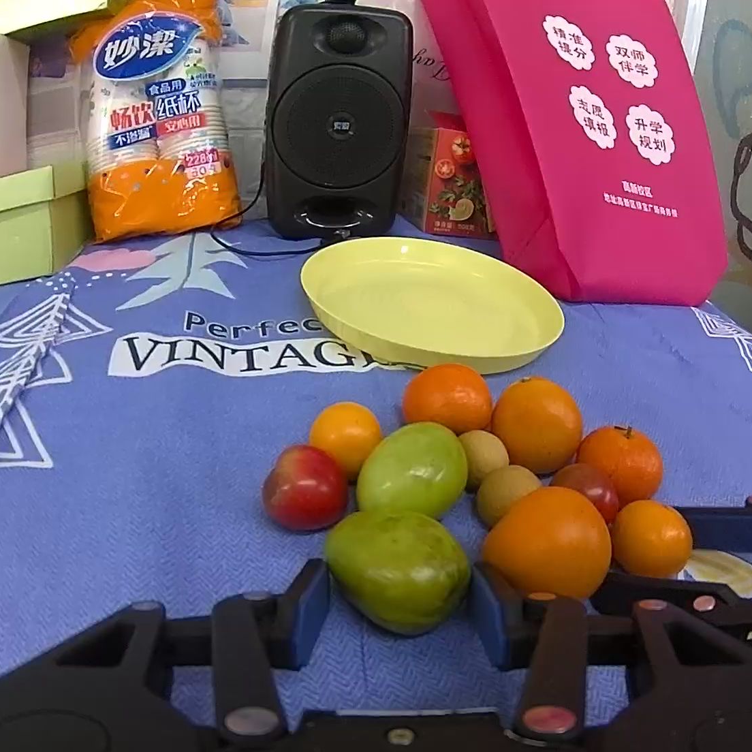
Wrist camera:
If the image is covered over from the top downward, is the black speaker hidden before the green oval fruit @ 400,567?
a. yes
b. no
a. yes
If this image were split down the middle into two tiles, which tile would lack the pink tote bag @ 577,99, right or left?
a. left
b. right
a. left
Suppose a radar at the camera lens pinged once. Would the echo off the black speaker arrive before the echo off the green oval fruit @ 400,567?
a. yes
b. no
b. no
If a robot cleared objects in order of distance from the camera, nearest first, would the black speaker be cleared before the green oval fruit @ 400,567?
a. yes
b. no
b. no
